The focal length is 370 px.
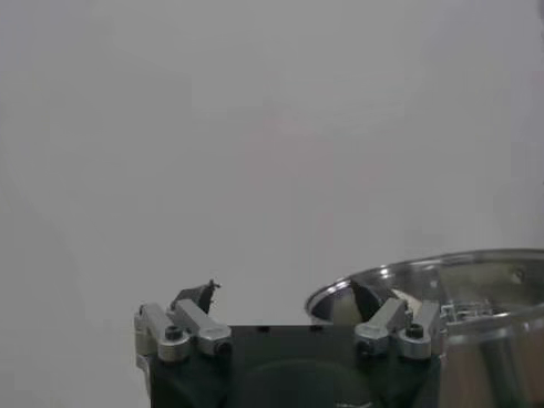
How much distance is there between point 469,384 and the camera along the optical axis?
0.27 meters

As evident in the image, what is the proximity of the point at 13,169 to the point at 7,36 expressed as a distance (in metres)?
0.23

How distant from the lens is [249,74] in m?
0.70

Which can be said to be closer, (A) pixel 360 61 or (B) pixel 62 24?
(B) pixel 62 24

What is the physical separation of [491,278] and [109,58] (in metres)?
0.70

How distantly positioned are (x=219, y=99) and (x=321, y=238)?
33.1 centimetres

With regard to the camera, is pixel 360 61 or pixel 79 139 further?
pixel 360 61

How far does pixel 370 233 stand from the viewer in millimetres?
732

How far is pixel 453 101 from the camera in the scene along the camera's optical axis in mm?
773

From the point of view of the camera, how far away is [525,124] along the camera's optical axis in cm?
80.6

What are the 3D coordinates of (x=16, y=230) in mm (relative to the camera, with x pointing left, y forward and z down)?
(441, 614, 45)

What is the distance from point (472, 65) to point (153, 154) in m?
0.69

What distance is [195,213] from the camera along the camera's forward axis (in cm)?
67.2

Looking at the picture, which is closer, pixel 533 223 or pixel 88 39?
pixel 88 39

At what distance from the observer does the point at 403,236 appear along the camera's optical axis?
74.4cm

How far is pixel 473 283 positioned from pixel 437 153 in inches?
13.94

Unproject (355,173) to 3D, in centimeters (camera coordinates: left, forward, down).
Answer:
(-16.5, 73.0, -6.0)

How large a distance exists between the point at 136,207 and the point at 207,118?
21.0 cm

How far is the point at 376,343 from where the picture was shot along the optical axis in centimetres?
15.4

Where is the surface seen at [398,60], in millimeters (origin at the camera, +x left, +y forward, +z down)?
(-260, 753, -295)

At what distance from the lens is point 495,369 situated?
270 mm
